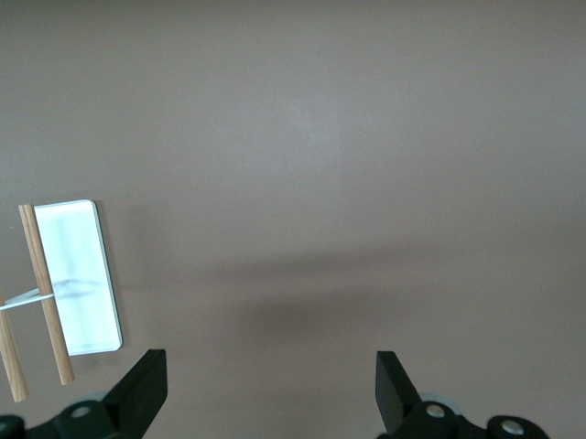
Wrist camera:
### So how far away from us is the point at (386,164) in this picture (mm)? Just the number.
518

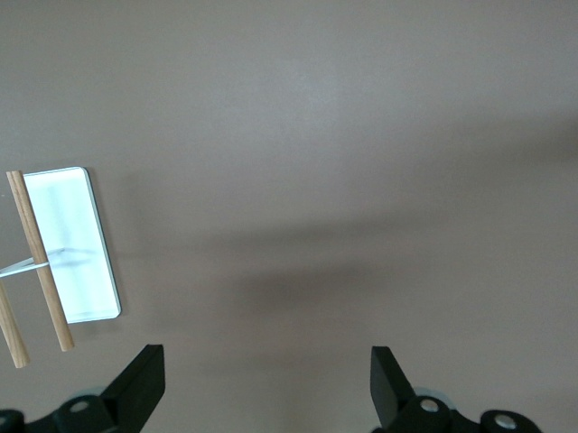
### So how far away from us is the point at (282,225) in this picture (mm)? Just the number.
527

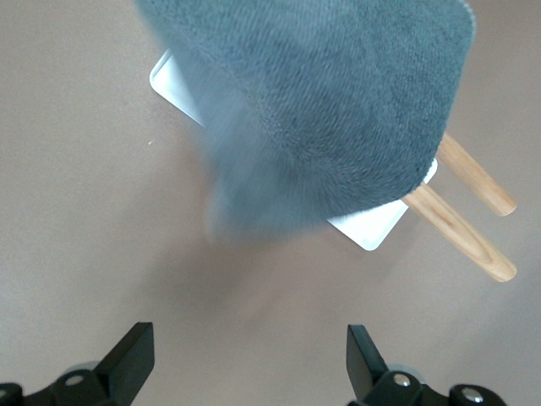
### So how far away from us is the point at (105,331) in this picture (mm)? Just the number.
276

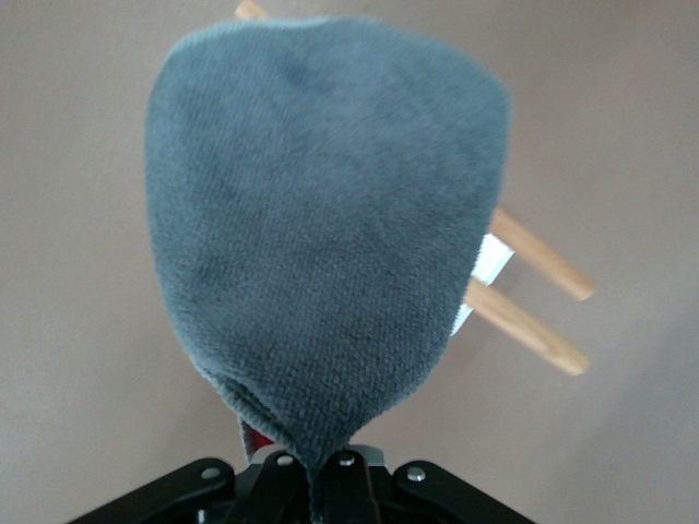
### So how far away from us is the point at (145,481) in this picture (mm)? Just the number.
322

